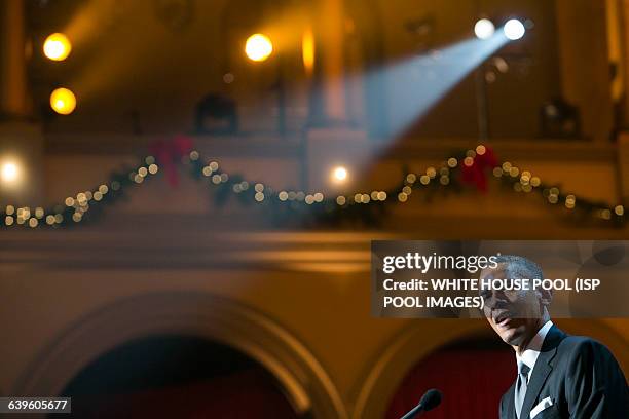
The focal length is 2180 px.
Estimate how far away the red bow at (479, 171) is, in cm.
1707.8
